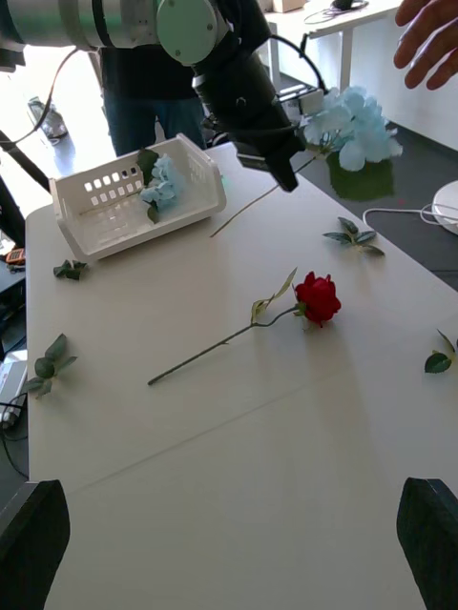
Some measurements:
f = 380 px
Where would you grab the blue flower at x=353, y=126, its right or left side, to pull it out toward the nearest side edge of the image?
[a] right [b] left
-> [a] right
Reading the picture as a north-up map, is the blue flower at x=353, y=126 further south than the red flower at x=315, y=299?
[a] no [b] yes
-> [a] no
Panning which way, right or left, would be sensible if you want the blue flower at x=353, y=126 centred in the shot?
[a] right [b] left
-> [a] right
